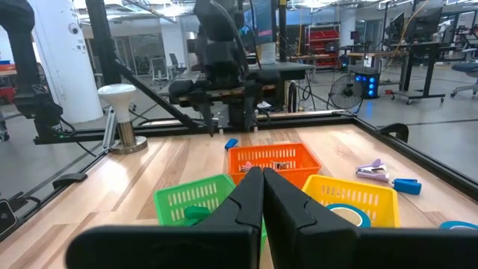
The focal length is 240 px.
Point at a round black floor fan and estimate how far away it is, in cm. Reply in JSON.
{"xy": [346, 98], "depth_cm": 341.2}
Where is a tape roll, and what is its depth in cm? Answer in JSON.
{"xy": [347, 211], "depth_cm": 33.0}
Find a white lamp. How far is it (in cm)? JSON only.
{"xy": [116, 93], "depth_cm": 59.6}
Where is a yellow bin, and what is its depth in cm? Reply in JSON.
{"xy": [374, 198], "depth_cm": 32.8}
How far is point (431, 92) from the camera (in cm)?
363.8
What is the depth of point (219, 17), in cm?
37.7
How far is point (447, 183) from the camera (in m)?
0.421
